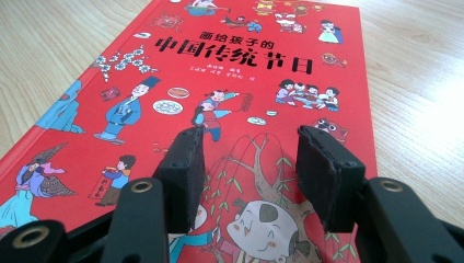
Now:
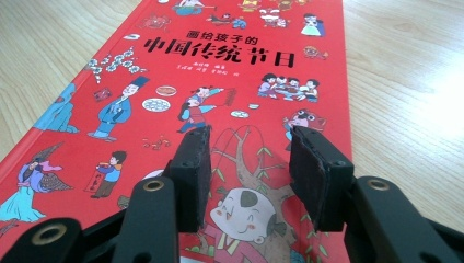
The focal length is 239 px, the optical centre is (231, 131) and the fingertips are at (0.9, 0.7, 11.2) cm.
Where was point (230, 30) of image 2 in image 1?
[245, 33]
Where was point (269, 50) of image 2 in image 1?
[286, 56]
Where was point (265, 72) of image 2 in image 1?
[282, 78]
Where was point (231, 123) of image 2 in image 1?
[248, 130]
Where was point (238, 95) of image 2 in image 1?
[254, 101]
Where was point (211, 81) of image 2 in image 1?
[226, 85]
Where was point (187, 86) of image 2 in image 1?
[201, 88]
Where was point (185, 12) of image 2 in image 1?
[198, 13]
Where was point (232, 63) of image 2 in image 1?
[248, 66]
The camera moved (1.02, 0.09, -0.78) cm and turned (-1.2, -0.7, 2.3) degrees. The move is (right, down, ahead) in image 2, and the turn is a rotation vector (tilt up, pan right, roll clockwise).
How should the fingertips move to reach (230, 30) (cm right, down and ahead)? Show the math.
Same point in image 1: (245, 33)
Lens distortion: small
Corrected for the turn = (245, 33) rotated by (1.2, 0.7, -2.3) degrees = (244, 26)
Shift in x = 244 - 230 = 14 px
Pixels from centre = 244 - 231 = 13 px
Depth = (focal length * move right - pixels from centre * move ahead) / shift = (239 * 1.02 - 13 * (-0.78)) / 14 = (243.78 - (-10.14)) / 14 = 253.92 / 14 = 18.1 cm
Right of the camera = (x - centre x) * depth / focal length = (230 - 231) * 18.1 / 239 = -0.1 cm
Down from the camera = (y - centre y) * depth / focal length = (30 - 131) * 18.1 / 239 = -7.6 cm
Offset = (right, down, depth) - fingertips = (-0.1, -7.6, 18.1) - (0.9, 0.7, 11.2) = (-1.0, -8.3, 6.9) cm
If I closed now, would that point be between the fingertips? no
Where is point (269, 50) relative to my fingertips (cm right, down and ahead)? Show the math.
Same point in image 1: (286, 56)
Lens distortion: small
Corrected for the turn = (286, 56) rotated by (1.2, 0.7, -2.3) degrees = (286, 48)
Shift in x = 286 - 269 = 17 px
Pixels from centre = 286 - 231 = 55 px
Depth = (focal length * move right - pixels from centre * move ahead) / shift = (239 * 1.02 - 55 * (-0.78)) / 17 = (243.78 - (-42.9)) / 17 = 286.68 / 17 = 16.9 cm
Right of the camera = (x - centre x) * depth / focal length = (269 - 231) * 16.9 / 239 = 2.7 cm
Down from the camera = (y - centre y) * depth / focal length = (50 - 131) * 16.9 / 239 = -5.7 cm
Offset = (right, down, depth) - fingertips = (2.7, -5.7, 16.9) - (0.9, 0.7, 11.2) = (1.8, -6.4, 5.7) cm
If I closed now, would that point be between the fingertips? no
